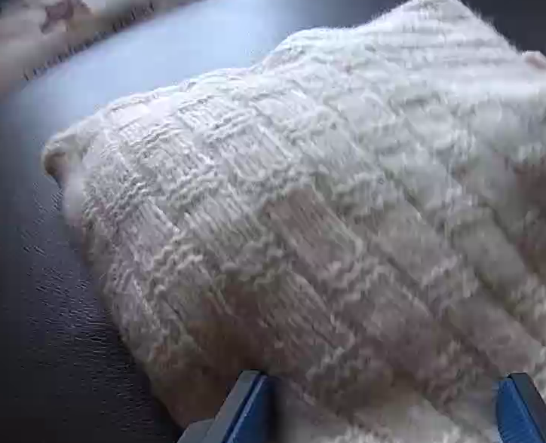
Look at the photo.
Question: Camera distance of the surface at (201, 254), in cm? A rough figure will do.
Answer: approximately 14cm

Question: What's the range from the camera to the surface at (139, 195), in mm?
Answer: approximately 153mm

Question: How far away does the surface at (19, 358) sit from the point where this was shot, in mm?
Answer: approximately 198mm

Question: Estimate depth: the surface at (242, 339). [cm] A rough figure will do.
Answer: approximately 13cm

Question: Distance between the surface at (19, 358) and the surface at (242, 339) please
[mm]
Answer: approximately 140mm

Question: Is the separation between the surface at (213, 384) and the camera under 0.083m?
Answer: no

